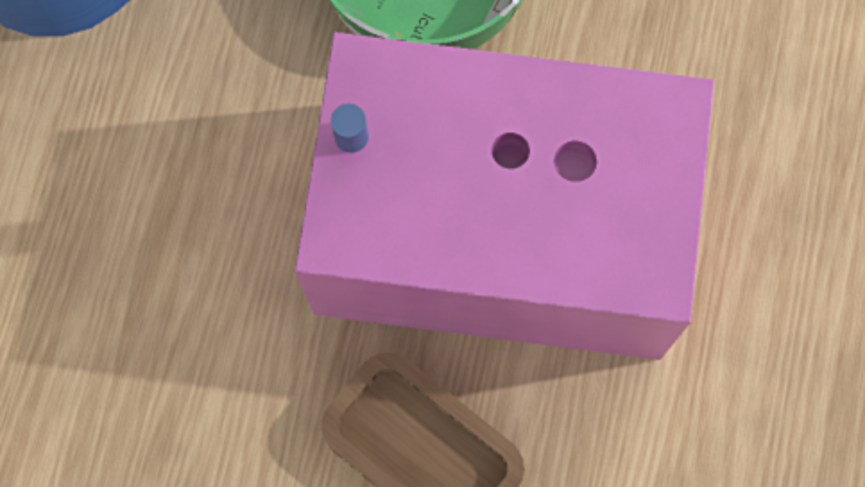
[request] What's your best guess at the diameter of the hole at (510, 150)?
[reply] ~0.014 m
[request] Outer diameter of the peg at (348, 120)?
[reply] ~0.013 m
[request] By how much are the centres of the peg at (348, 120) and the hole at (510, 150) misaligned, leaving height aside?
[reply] ~0.059 m
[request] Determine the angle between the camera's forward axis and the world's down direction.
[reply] ~15 degrees
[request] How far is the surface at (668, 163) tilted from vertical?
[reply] ~90 degrees
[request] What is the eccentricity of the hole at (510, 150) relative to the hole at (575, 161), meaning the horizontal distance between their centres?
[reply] ~0.024 m
